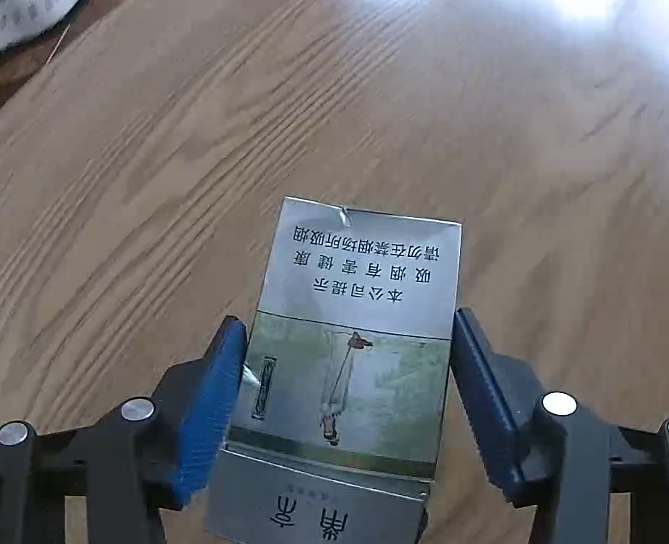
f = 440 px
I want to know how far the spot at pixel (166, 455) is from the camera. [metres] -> 0.071 metres or so.
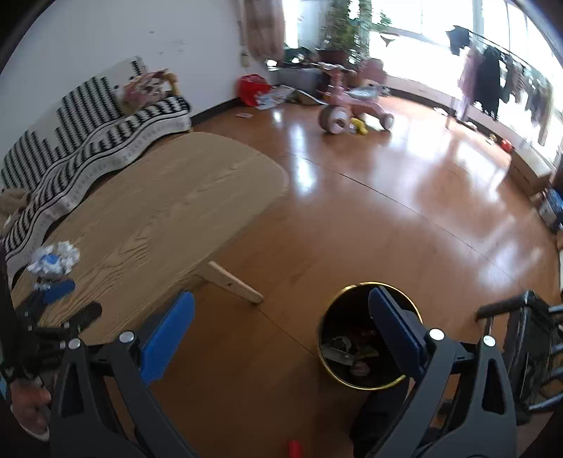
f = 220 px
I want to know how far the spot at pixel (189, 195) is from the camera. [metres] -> 0.417 metres or so.
